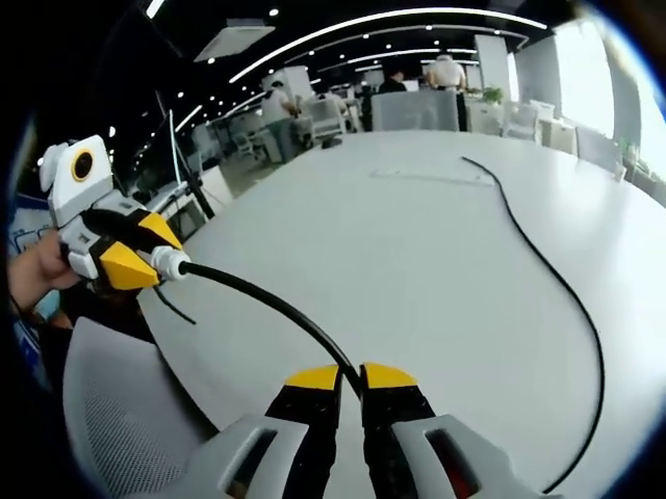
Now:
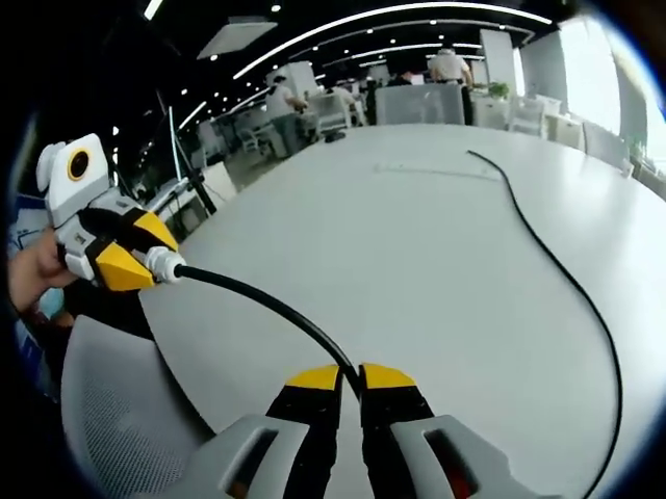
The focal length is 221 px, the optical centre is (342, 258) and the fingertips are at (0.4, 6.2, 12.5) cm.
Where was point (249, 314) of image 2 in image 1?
[254, 314]
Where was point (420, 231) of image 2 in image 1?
[417, 235]
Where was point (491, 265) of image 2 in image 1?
[485, 267]
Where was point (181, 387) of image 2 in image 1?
[184, 387]
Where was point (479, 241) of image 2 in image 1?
[473, 245]
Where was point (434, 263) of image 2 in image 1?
[431, 266]
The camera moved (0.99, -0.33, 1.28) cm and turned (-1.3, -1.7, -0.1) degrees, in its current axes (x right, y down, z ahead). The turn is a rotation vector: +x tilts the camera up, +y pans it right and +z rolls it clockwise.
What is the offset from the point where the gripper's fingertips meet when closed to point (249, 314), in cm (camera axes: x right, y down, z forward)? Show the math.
Same point in image 1: (254, 314)
Lens distortion: too large to triangulate
Depth by eye ≈ 26.6 cm
Right of the camera ≈ -12.3 cm
Down from the camera ≈ 7.4 cm
Offset = (right, down, depth) - fingertips = (-12.3, 7.4, 26.6) - (0.4, 6.2, 12.5) = (-12.7, 1.2, 14.1) cm
Between the fingers? no
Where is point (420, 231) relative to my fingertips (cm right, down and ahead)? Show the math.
Same point in image 1: (417, 235)
Lens distortion: small
Without the rotation = (417, 235) rotated by (1.3, 1.7, 0.1) degrees = (425, 230)
Parallax in x = 425 - 420 = 5 px, too small to triangulate
Depth by eye ≈ 30.3 cm
Right of the camera ≈ 11.3 cm
Down from the camera ≈ -3.9 cm
Offset = (right, down, depth) - fingertips = (11.3, -3.9, 30.3) - (0.4, 6.2, 12.5) = (10.9, -10.1, 17.8) cm
Between the fingers? no
